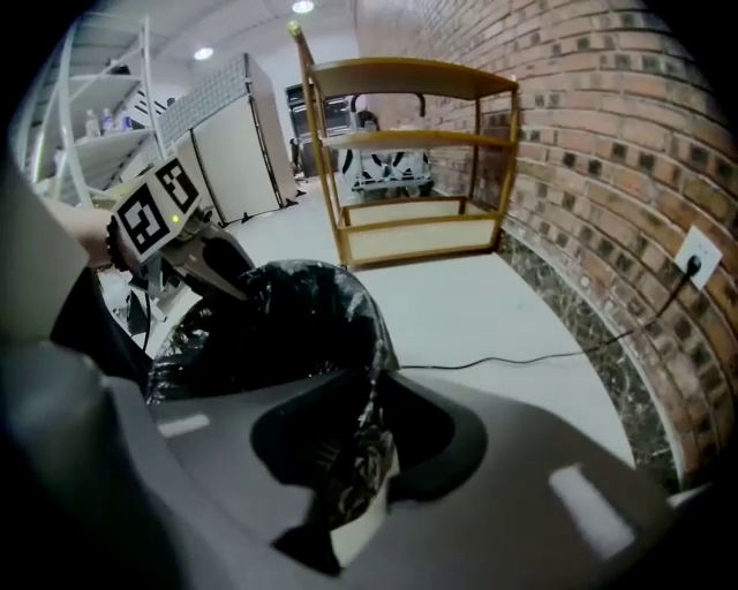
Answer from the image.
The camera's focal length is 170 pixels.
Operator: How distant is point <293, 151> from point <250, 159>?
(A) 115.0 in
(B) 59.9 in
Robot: A
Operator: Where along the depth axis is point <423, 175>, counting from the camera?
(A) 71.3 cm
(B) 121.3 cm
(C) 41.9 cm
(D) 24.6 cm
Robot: B
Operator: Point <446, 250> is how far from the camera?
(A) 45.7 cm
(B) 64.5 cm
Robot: B
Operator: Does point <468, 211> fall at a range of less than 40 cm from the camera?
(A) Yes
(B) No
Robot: B
